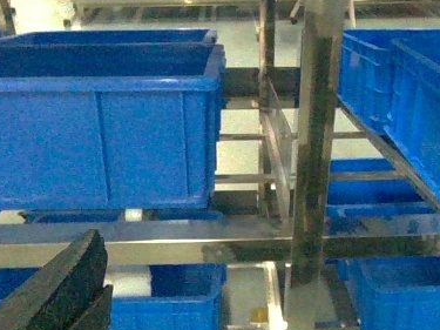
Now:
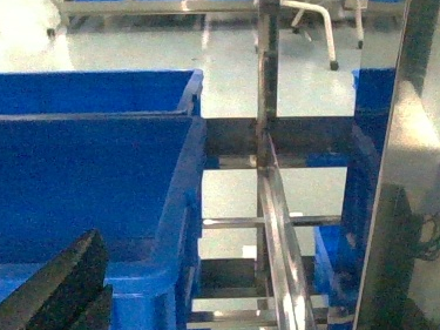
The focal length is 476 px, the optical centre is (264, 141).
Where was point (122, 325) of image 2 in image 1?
[188, 116]
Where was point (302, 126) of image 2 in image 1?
[295, 75]
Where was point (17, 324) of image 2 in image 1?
on the gripper
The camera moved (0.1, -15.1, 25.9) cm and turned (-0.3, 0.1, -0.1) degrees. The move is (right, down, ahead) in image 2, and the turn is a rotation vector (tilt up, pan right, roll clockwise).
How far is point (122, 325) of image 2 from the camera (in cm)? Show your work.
Match in image 1: (188, 116)
Lens distortion: small
With the camera's turn undone = (188, 116) rotated by (0.3, -0.1, 0.1) degrees = (187, 113)
Parallax in y = 113 - 325 = -212 px
Pixels from centre = 113 - 141 = -28 px
Depth = (focal length * move down - pixels from centre * move ahead) / parallax = (476 * (-15.1) - (-28) * 25.9) / (-212) = (-7187.6 - (-725.2)) / (-212) = -6462.4 / (-212) = 30.5 cm
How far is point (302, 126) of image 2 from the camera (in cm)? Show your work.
Match in image 1: (295, 75)
Lens distortion: small
With the camera's turn undone = (295, 75) rotated by (0.3, -0.1, 0.1) degrees = (294, 73)
Parallax in y = 73 - 126 = -53 px
Pixels from centre = 73 - 141 = -68 px
Depth = (focal length * move down - pixels from centre * move ahead) / parallax = (476 * (-15.1) - (-68) * 25.9) / (-53) = (-7187.6 - (-1761.2)) / (-53) = -5426.4 / (-53) = 102.4 cm
